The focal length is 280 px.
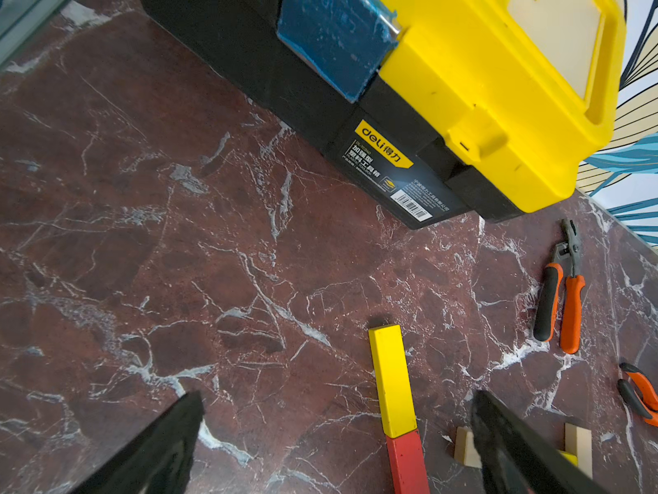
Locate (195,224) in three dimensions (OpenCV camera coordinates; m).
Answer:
(-0.112, -0.018, 0.237)

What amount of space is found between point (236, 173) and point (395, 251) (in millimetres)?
179

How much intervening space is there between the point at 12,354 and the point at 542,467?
282 mm

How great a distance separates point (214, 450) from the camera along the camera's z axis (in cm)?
21.2

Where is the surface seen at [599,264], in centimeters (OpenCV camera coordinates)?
(45.1, 2.8, 44.8)

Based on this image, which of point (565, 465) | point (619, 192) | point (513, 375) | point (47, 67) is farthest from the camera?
point (619, 192)

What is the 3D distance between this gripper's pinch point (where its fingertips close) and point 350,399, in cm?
18.2

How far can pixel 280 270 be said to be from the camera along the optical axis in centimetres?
25.6

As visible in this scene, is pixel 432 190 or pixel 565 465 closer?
pixel 565 465

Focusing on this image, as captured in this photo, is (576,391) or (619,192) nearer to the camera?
(576,391)

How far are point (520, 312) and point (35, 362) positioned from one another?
0.48 m

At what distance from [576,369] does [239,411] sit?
1.476ft

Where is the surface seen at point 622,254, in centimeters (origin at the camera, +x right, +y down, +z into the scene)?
(52.7, 1.2, 48.2)

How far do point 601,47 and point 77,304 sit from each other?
0.40 m

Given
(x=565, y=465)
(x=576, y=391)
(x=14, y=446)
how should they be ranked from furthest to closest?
1. (x=576, y=391)
2. (x=14, y=446)
3. (x=565, y=465)

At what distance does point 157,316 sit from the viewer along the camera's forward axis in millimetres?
215

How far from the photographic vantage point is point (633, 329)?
44.9 centimetres

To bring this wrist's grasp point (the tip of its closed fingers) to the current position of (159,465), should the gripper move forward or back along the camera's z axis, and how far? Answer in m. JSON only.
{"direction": "back", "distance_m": 0.021}

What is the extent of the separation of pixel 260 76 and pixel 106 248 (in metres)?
0.18

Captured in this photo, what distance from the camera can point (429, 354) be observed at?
297 mm

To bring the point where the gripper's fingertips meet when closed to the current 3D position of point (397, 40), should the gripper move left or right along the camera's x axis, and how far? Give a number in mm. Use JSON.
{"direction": "right", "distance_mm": 34}

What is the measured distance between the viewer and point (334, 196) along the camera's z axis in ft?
0.95

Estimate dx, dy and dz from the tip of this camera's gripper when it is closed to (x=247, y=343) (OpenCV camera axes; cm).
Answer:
(-7.0, 2.6, 13.9)

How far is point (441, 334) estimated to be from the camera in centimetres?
30.8

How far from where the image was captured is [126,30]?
0.809ft

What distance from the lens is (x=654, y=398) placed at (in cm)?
40.5

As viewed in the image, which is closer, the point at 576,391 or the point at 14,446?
the point at 14,446
